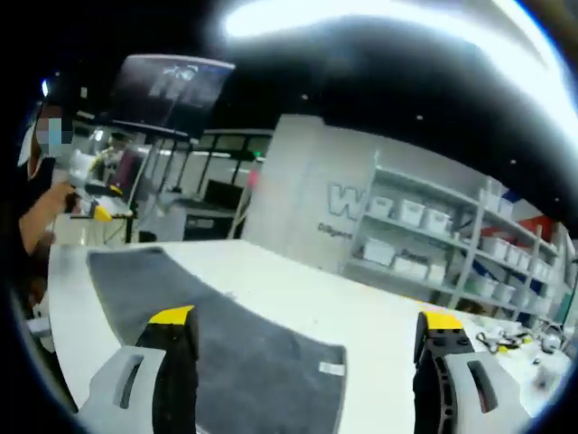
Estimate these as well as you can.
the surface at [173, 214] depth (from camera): 6.6 feet.
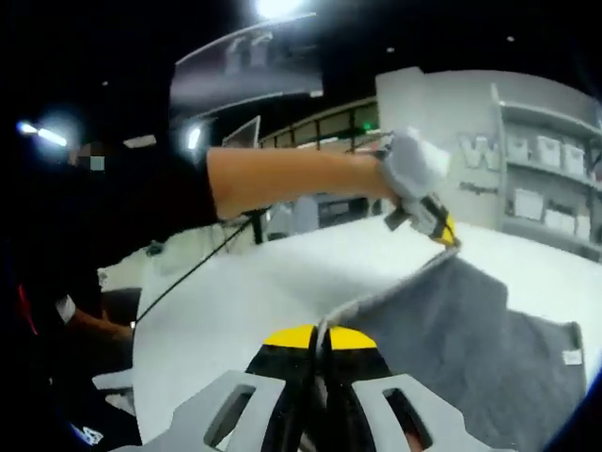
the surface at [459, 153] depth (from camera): 6.0 feet.
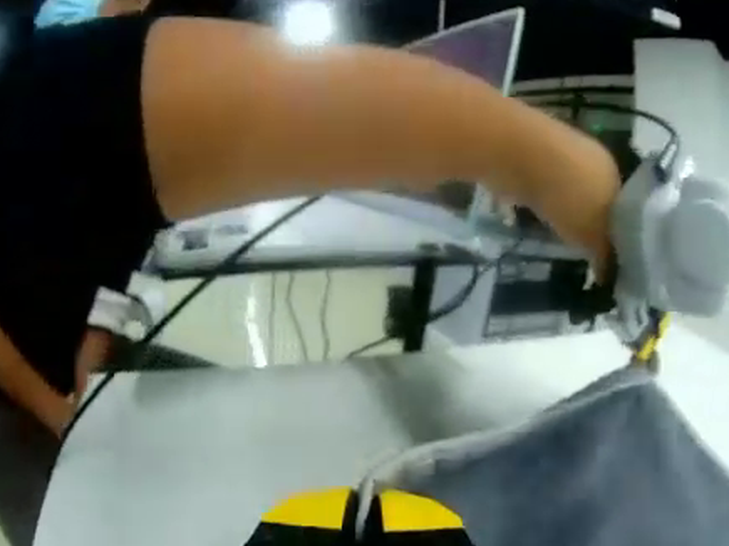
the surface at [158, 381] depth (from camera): 0.9 feet.
